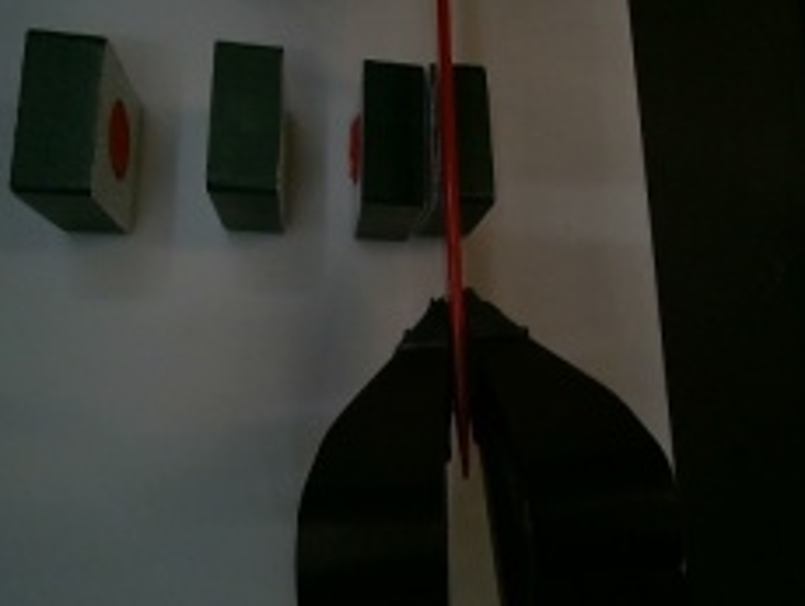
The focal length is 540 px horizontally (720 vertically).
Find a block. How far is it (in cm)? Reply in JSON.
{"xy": [78, 127], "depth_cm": 13.6}
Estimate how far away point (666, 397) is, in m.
0.19
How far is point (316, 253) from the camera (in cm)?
17.2
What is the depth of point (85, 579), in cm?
14.5
